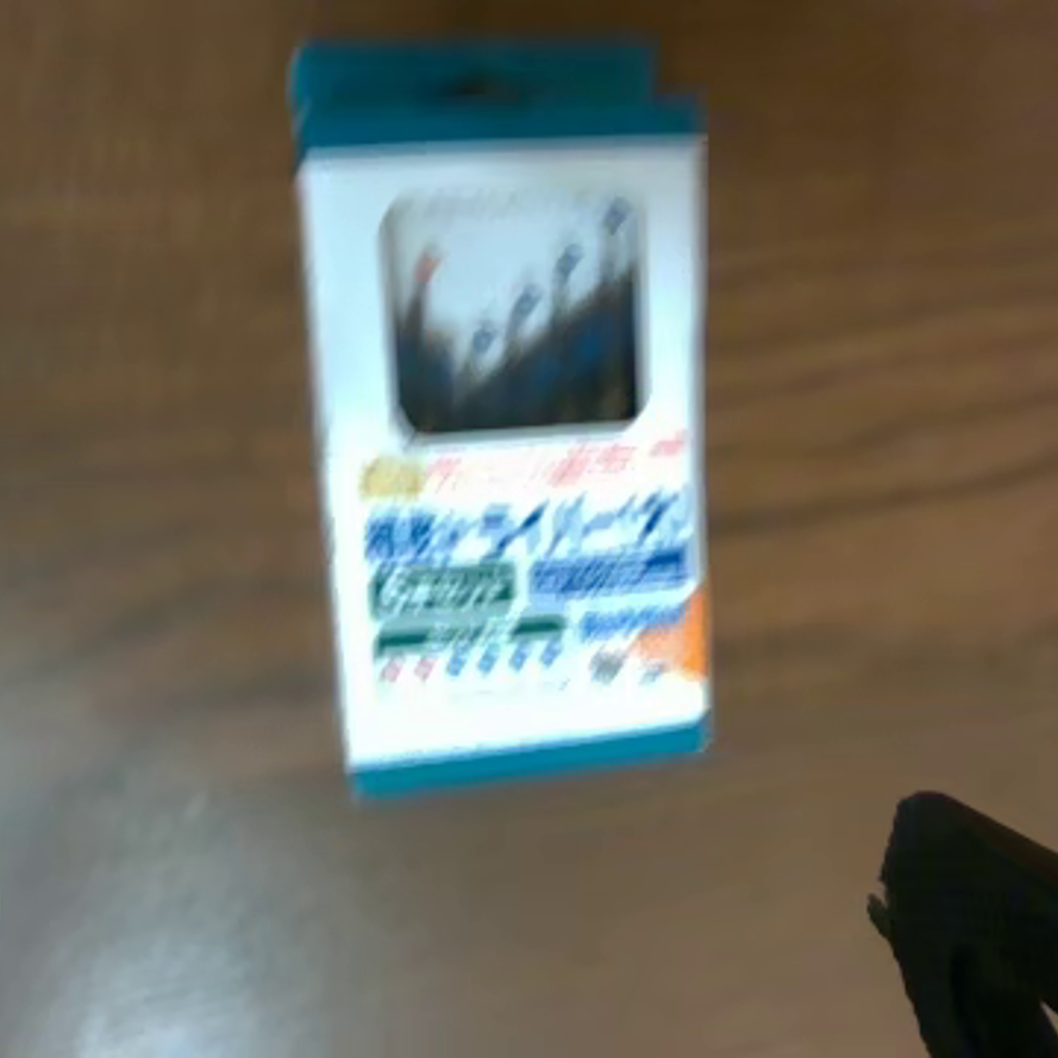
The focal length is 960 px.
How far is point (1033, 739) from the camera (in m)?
0.237
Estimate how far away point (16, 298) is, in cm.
18.7
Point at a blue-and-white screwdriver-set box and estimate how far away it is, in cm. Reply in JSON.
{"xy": [501, 177], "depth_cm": 17.5}
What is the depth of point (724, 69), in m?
0.201
